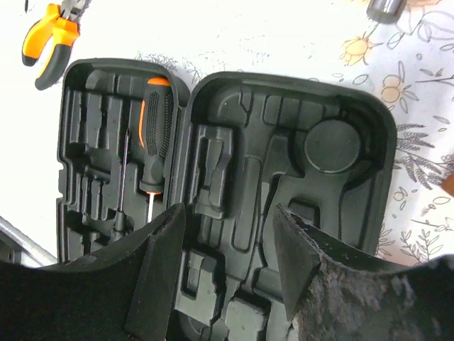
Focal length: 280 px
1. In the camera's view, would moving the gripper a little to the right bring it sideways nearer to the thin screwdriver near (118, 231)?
no
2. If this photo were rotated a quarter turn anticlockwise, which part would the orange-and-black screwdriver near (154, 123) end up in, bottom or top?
bottom
